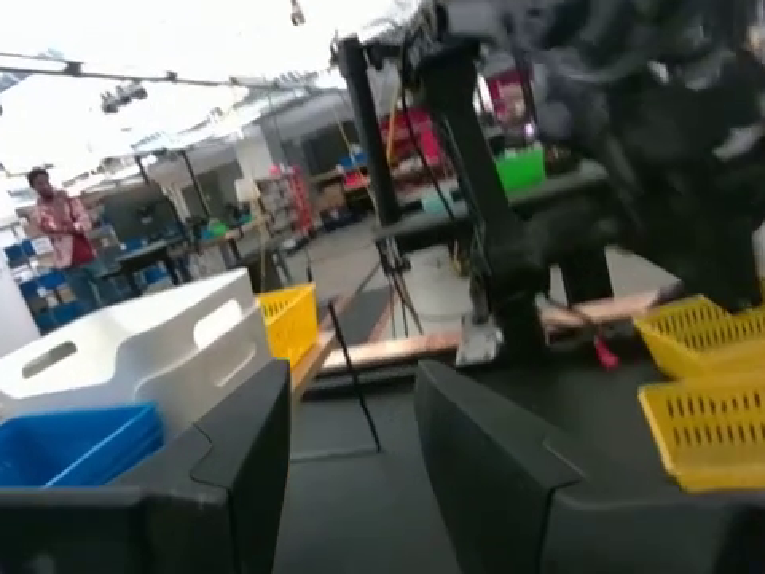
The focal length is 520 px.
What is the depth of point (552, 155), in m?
1.029
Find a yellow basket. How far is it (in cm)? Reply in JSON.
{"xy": [290, 303], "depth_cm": 50.8}
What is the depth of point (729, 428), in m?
0.398
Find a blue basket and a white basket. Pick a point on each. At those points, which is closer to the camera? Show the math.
Blue basket: pixel (56, 452), depth ≈ 34.9 cm
White basket: pixel (169, 348), depth ≈ 31.7 cm
Depths: 31.7 < 34.9
Answer: white basket
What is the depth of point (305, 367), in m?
0.485
